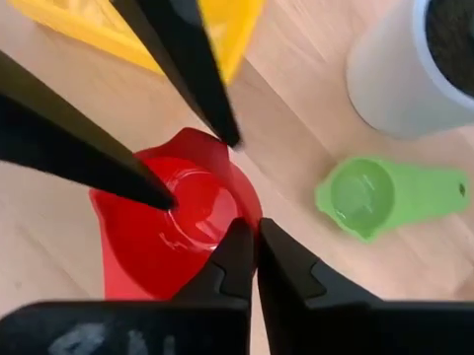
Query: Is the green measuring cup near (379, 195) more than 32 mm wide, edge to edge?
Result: Yes
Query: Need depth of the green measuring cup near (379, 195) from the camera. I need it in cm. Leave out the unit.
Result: 22.4
